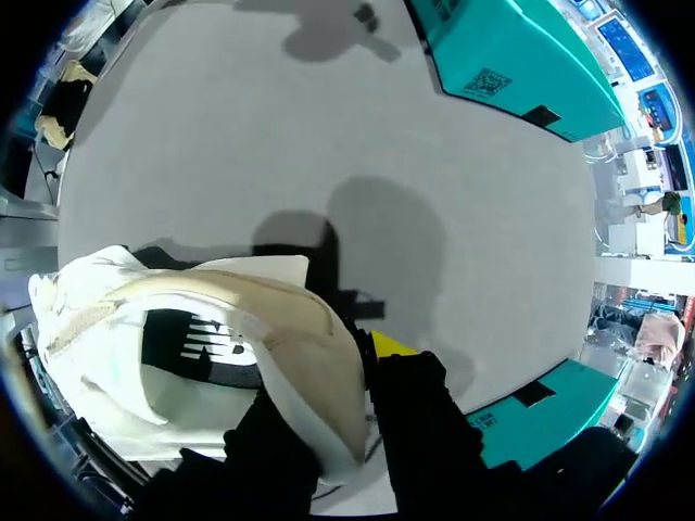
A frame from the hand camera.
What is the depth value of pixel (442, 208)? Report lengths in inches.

Pixel (442, 208) sits about 7.9 in away.

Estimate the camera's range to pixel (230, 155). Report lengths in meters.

Depth: 0.175 m.

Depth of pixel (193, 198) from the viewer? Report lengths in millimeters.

Estimated at 172 mm.

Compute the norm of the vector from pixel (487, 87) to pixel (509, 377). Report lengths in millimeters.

My estimate is 360 mm.

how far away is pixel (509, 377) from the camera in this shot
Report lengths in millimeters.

225 mm or so.

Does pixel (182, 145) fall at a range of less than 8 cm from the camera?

no

